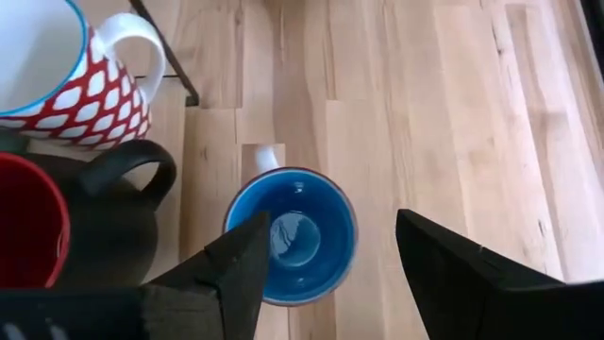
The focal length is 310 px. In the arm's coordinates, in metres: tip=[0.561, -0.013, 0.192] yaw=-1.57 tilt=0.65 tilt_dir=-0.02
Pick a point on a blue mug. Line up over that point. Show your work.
Blue mug: pixel (293, 235)
Going straight down, the gripper lands at: (317, 247)
Gap right in the image ~ -0.023 m
Gap up in the image ~ 0.011 m
Image right, in the arm's axes = (cos(yaw), sin(yaw)) = (cos(-1.57), sin(-1.57)) = (0.001, -1.000)
Image up, in the arm's axes = (-sin(yaw), cos(yaw)) = (1.000, 0.001)
Move = gap right * image right + gap up * image up = -0.023 * (0.001, -1.000) + 0.011 * (1.000, 0.001) = (0.011, 0.023) m
New position = tip + move = (0.561, -0.013) + (0.011, 0.023) = (0.572, 0.010) m
Distance to move = sqrt(0.011**2 + 0.023**2) = 0.025 m
Lined up before moving (within 0.02 m)? 0.025 >= 0.02, so no
